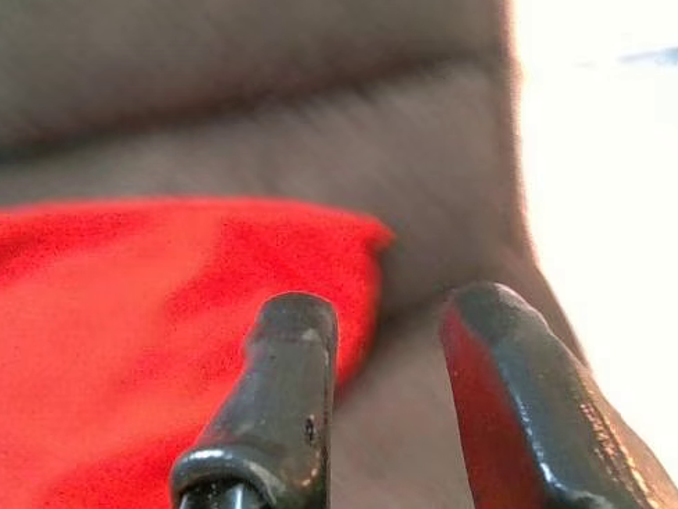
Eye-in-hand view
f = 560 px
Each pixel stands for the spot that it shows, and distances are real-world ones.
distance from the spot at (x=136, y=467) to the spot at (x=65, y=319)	14.5 centimetres
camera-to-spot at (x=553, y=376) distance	6.8 centimetres
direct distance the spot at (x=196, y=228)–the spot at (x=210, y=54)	13.8 centimetres
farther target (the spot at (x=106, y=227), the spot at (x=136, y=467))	The spot at (x=106, y=227)
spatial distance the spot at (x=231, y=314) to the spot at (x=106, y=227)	15.1 centimetres
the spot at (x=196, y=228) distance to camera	45.4 centimetres
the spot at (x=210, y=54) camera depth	44.3 centimetres
